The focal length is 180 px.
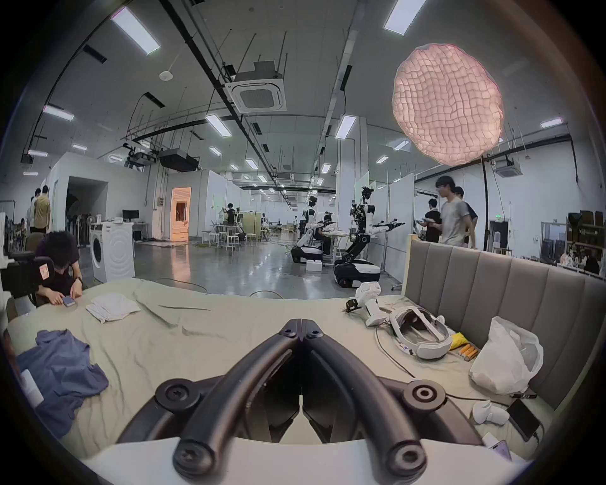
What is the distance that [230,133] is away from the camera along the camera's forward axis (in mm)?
4125

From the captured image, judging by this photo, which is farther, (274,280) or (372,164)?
(372,164)

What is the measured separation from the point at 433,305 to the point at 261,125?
746.5cm

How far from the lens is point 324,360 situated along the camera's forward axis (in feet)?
0.23

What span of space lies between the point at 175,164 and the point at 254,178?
11.286 ft

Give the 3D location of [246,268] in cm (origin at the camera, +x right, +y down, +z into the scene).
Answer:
(-110.6, 49.9, 336.5)

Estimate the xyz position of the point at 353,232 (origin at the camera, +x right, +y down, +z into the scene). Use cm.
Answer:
(87.8, -17.6, 301.7)

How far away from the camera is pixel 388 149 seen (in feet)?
20.23

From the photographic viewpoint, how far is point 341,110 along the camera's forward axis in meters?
4.79

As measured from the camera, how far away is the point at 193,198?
6131 mm

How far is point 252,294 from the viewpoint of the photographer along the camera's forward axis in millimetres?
2098

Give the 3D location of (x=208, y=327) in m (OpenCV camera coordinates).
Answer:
(-0.363, 0.325, 0.577)

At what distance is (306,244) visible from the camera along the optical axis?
174.29 inches

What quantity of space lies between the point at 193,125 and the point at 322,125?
14.551 ft

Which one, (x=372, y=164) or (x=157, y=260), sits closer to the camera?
(x=157, y=260)

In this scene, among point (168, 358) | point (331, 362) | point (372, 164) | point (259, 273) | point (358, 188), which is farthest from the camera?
point (372, 164)

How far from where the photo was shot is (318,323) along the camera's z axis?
0.70 meters

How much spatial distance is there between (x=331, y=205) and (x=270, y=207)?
7.938ft

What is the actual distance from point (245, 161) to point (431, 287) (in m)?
7.88

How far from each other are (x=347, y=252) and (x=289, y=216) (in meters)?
4.66

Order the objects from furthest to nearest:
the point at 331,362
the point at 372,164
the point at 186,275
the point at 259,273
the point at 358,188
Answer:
the point at 372,164
the point at 358,188
the point at 259,273
the point at 186,275
the point at 331,362

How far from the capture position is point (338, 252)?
14.952 ft
